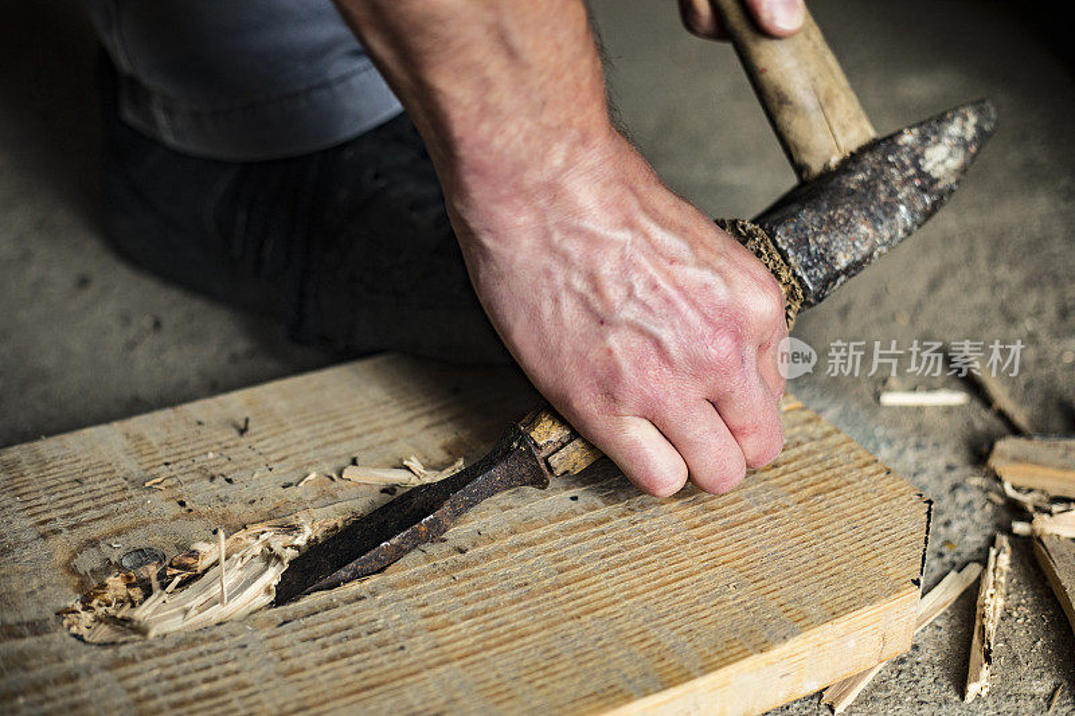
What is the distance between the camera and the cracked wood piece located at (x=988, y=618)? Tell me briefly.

Estimated at 20 inches.

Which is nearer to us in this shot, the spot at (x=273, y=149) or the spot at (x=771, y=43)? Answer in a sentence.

The spot at (x=771, y=43) is in front.

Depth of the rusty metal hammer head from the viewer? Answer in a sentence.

It's roughly 20 inches from the lens.

